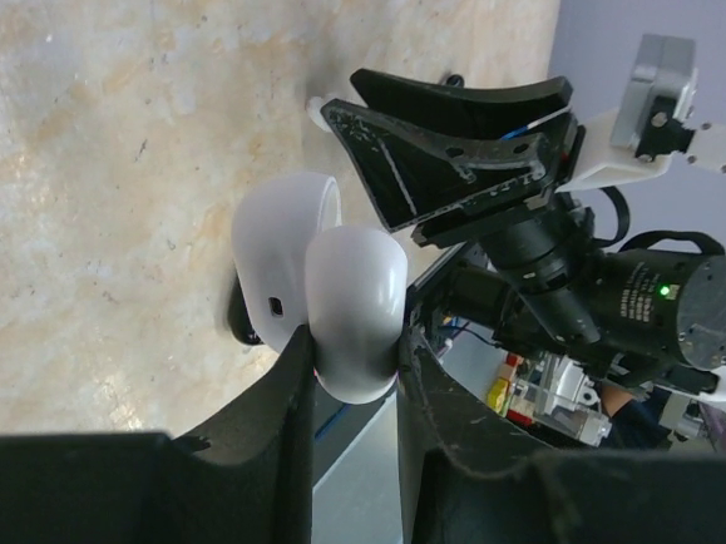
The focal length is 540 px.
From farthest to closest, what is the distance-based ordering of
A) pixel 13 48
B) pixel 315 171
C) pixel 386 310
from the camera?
pixel 315 171, pixel 13 48, pixel 386 310

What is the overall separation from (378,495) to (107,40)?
588mm

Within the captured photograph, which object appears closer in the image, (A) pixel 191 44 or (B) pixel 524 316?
(A) pixel 191 44

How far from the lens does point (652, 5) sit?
0.641 metres

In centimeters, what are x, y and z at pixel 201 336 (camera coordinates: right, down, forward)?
(-9.3, 3.7, 31.2)

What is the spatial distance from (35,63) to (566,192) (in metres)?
0.256

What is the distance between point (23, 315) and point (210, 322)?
0.110 metres

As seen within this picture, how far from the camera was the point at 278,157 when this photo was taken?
1.040 ft

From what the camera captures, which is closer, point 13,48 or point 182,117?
point 13,48

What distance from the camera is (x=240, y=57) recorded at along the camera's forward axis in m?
0.268

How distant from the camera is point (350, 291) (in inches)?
4.53

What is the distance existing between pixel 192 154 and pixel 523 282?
19.5cm

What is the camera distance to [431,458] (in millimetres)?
78

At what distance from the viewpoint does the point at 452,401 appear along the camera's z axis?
9.6 cm

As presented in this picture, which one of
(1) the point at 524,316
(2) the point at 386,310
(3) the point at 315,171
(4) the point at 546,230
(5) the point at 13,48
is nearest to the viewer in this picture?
(2) the point at 386,310

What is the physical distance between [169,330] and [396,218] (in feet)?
0.458

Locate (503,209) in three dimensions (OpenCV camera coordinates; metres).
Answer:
(0.071, -0.031, 0.275)

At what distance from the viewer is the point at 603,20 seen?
0.676 meters

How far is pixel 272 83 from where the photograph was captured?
0.962 ft

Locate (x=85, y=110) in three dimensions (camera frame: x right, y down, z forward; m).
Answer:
(-0.110, -0.064, 0.212)

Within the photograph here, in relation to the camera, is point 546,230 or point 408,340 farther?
point 546,230

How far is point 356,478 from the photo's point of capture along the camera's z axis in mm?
580

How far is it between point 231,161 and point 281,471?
0.240m
